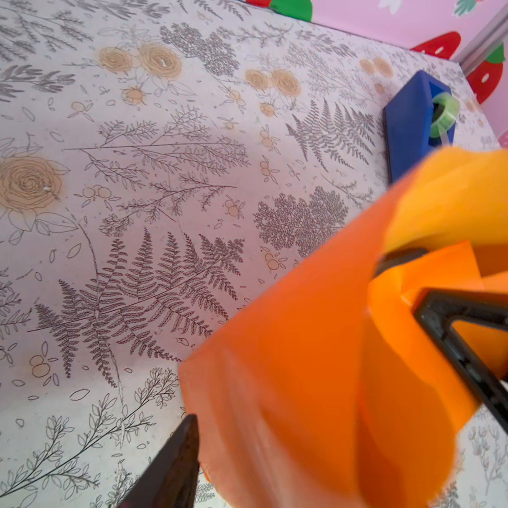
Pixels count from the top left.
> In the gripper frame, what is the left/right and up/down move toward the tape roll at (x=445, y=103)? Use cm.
21.5 cm right and 9.9 cm up
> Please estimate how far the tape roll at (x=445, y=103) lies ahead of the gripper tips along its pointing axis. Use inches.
13.0 in
